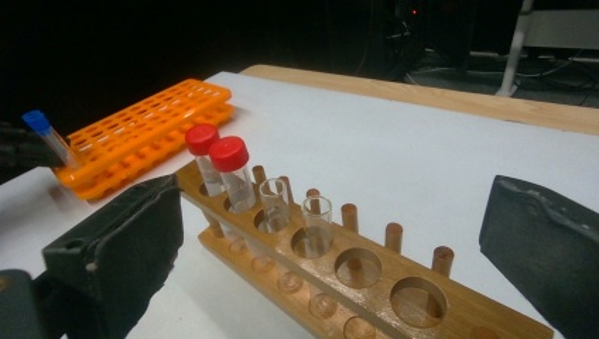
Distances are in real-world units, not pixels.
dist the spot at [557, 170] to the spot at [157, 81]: 119 cm
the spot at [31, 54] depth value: 79 cm
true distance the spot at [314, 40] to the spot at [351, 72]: 26 cm
